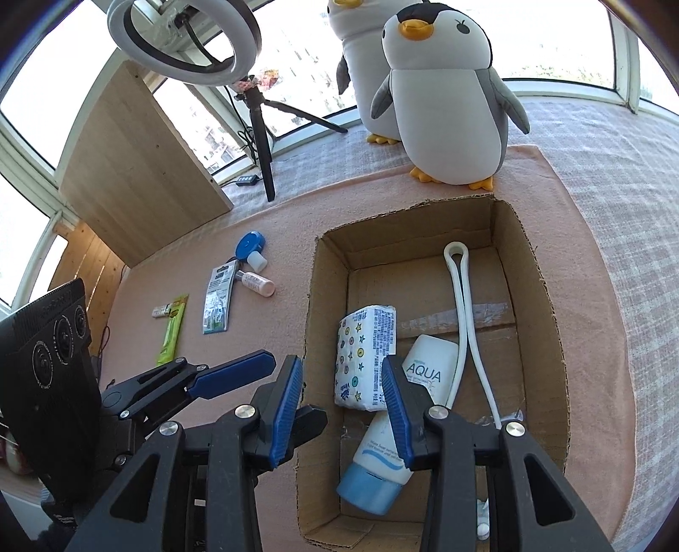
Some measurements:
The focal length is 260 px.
Question: Do you see a green packet anywhere? Return a boolean.
Answer: true

Question: From point <208, 192>, how far is the star-patterned tissue pack near <365, 357>? (Use 'unknown' if it's out of view.)
Answer: 458 millimetres

Question: What is the Euclidean distance between point <384, 318> and point <483, 229>?
Answer: 126 millimetres

Question: Where in the image can you see the open cardboard box? (Use 'unknown' if it's out of view.)
Answer: <316, 306>

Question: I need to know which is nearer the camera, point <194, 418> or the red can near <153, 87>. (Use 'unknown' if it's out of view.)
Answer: unknown

